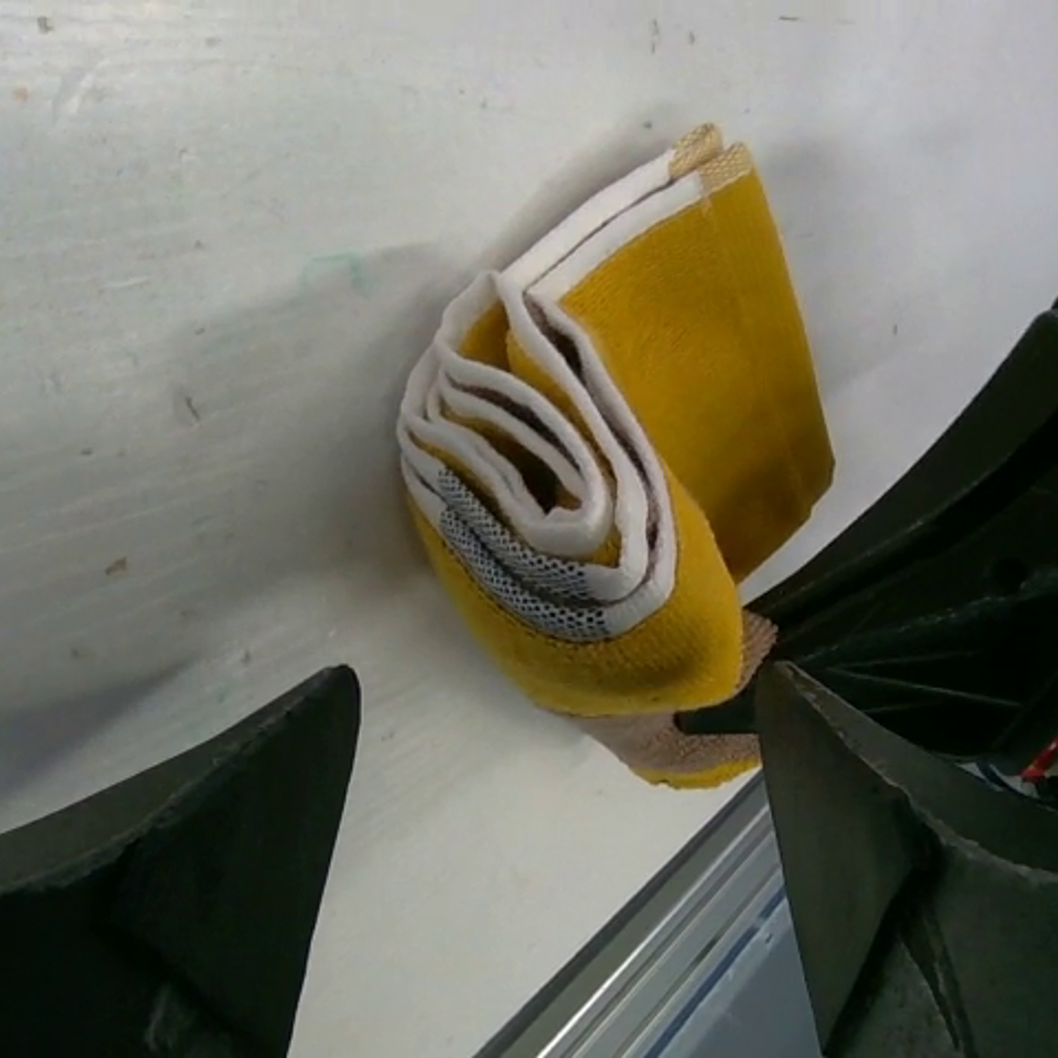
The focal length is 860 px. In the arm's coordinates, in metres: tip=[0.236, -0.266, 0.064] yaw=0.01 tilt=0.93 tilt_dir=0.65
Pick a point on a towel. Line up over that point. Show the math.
Towel: at (616, 435)
Going straight down, the gripper lands at: (476, 638)
Gap right in the picture ~ 0.026 m
Gap up in the picture ~ 0.037 m
Picture right, in the arm's axes = (cos(yaw), sin(yaw)) = (cos(0.01), sin(0.01)) = (1.000, 0.010)
Picture up, in the arm's axes = (-sin(yaw), cos(yaw)) = (-0.010, 1.000)
Move = gap right * picture right + gap up * picture up = 0.026 * (1.000, 0.010) + 0.037 * (-0.010, 1.000) = (0.026, 0.037) m
Target = tip + move = (0.236, -0.266) + (0.026, 0.037) = (0.262, -0.229) m
Distance to move = sqrt(0.026**2 + 0.037**2) = 0.045 m
Lined up already (within 0.02 m)? 0.045 >= 0.02, so no
